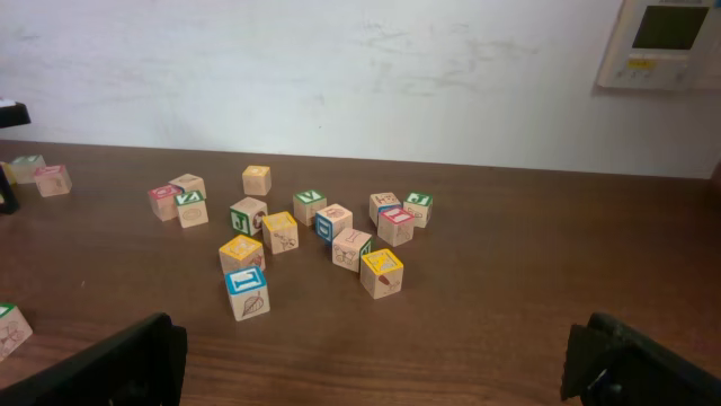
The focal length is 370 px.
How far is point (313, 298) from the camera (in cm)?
33.8
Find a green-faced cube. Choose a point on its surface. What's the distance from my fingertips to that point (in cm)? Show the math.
Where the fingertips would meet: pixel (356, 336), depth ≈ 9.5 cm
Green-faced cube: pixel (419, 202), depth ≈ 43.8 cm
Ahead = object depth − fingertip depth = 43.8 − 9.5 = 34.3 cm
Right of the fingertips ≈ 7.5 cm
Down from the fingertips ≈ -3.4 cm
Straight-line distance = √(ahead² + right² + down²) = √(34.3² + 7.5² + (-3.4)²) = 35.3 cm
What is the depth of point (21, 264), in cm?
36.3
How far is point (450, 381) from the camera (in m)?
0.27
